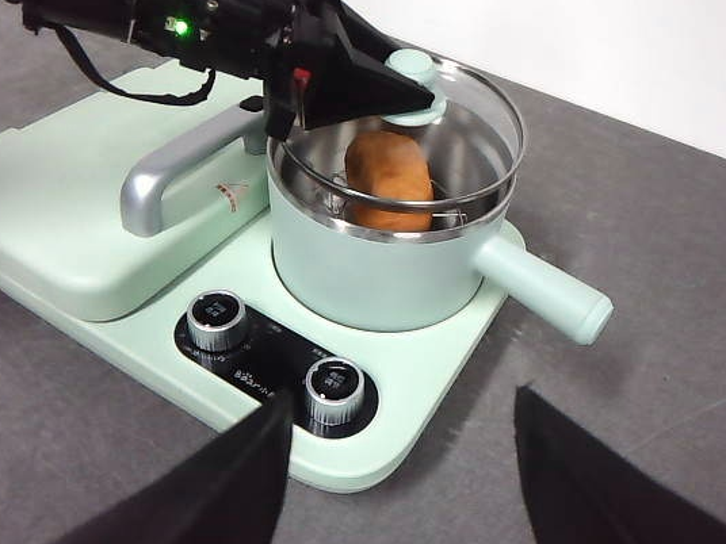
**Question:** If I drew a straight line from the surface at <378, 106> to the surface at <503, 160>, how long would it be? Use a full sentence.
**Answer:** The Euclidean distance from the surface at <378, 106> to the surface at <503, 160> measures 96 millimeters.

**Question:** How far is the surface at <503, 160> from where the picture was taken? Use a full sentence.
**Answer:** From the lens, the surface at <503, 160> is about 390 millimeters away.

**Question:** What is the true 3D distance from the surface at <615, 501> to the surface at <588, 187>? Use a full sentence.
**Answer:** The direct distance between the surface at <615, 501> and the surface at <588, 187> works out to 579 millimeters.

**Question:** quick check: the surface at <615, 501> or the surface at <702, 311> closer to cam? Use a full sentence.
**Answer:** The nearer to the camera, of the surface at <615, 501> and the surface at <702, 311>, is the surface at <615, 501>.

**Question:** What's the depth to the surface at <588, 187>? Use a full sentence.
**Answer:** Looking through the camera, the surface at <588, 187> is about 610 millimeters away.

**Question:** Could you tell me how far apart the surface at <702, 311> and the surface at <336, 98> really are? Reply in plain English.
**Answer:** Straight-line distance, the surface at <702, 311> to the surface at <336, 98>: 365 millimeters.

**Question:** Tell me the distance from the viewpoint to the surface at <336, 98>. Use a full sentence.
**Answer:** The camera sees the surface at <336, 98> at a depth of 334 millimeters.

**Question:** Checking: how far is the surface at <378, 106> from my camera right now? Use a full sentence.
**Answer:** Relative to the camera, the surface at <378, 106> sits at a depth of 345 millimeters.

